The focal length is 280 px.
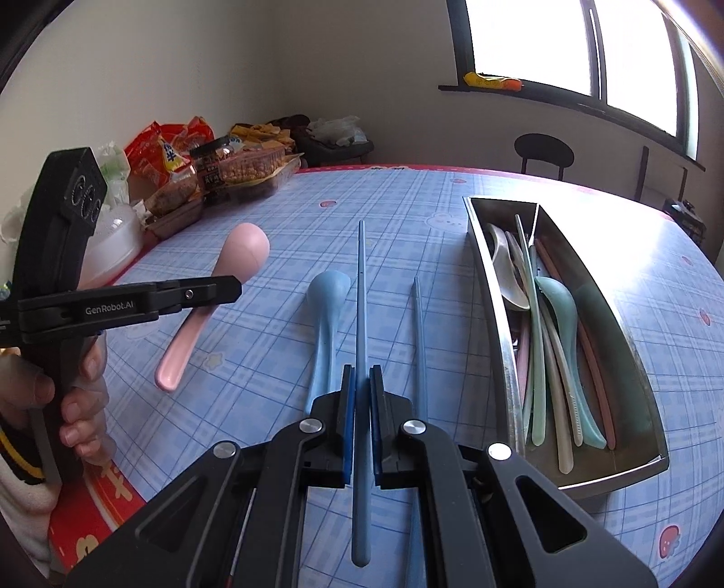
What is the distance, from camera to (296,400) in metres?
0.16

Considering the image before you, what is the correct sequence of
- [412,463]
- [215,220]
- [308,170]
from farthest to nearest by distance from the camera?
1. [308,170]
2. [215,220]
3. [412,463]

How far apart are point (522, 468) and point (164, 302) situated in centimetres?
16.4

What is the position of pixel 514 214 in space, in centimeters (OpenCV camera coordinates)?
(17.0, -9.6, 26.3)

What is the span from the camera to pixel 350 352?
0.19 meters

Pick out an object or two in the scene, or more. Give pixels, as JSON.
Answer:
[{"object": "blue chopstick", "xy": [361, 290]}]

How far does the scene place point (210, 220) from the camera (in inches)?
17.67

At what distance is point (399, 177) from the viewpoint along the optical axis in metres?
0.46

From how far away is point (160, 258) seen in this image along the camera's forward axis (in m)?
0.36

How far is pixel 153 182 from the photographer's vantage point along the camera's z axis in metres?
0.55

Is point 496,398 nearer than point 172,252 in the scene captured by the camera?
Yes

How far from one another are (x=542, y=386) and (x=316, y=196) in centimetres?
42.0

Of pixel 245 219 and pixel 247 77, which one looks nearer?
pixel 245 219

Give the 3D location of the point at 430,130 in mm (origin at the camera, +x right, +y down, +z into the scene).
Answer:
(306, -743, 1022)

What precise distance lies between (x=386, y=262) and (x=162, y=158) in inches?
26.75

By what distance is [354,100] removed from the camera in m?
1.03

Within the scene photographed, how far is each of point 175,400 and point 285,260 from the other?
0.18 metres

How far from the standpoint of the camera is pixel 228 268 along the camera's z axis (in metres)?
0.18
